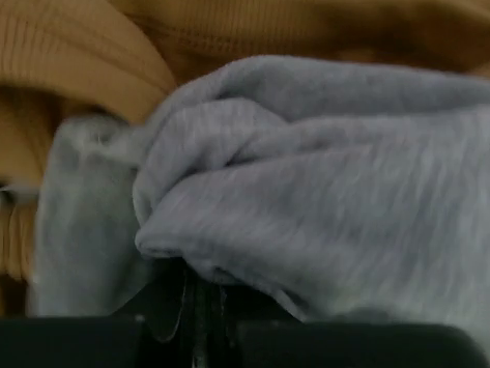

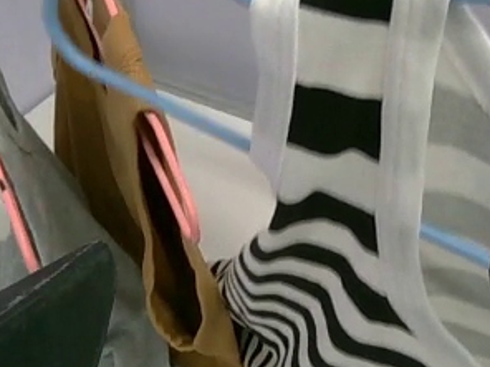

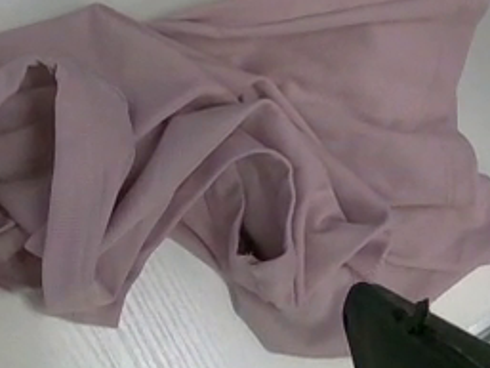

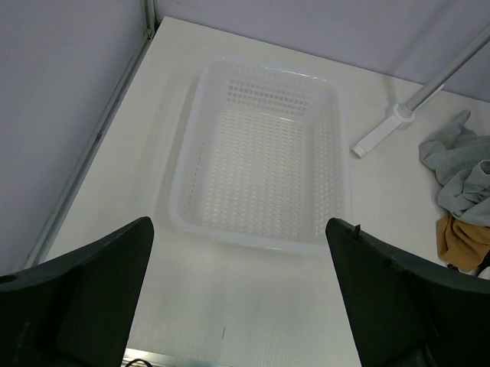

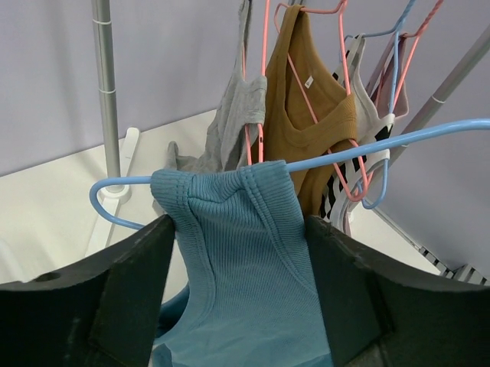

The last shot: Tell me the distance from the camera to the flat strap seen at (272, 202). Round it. That's 14 cm.
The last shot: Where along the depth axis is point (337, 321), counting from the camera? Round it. Its depth is about 11 cm.
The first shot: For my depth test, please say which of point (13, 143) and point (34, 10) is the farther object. Point (13, 143) is more distant.
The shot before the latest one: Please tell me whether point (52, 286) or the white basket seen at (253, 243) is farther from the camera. The white basket seen at (253, 243) is the farther one.
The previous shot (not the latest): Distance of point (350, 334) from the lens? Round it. Roughly 46 cm.
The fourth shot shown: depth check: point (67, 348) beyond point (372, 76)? nope
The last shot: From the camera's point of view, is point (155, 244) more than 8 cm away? yep
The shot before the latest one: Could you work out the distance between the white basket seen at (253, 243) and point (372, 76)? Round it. Around 60 cm.
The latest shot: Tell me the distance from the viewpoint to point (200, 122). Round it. Its depth is about 83 cm.
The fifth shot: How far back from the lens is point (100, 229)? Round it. Roughly 54 cm from the viewpoint.
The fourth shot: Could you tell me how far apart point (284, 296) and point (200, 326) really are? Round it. Looks like 14 cm.
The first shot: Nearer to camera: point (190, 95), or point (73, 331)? I'd say point (73, 331).
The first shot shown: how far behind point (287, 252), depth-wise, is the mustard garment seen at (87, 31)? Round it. Estimated 3 cm.
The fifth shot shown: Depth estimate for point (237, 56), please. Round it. 47 cm or so.
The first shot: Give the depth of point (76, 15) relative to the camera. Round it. I'd say 12 cm.
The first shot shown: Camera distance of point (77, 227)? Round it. It's 12 cm away.
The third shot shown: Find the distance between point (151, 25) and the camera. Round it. Roughly 44 cm.
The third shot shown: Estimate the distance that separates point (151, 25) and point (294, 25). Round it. Somewhere around 8 cm.
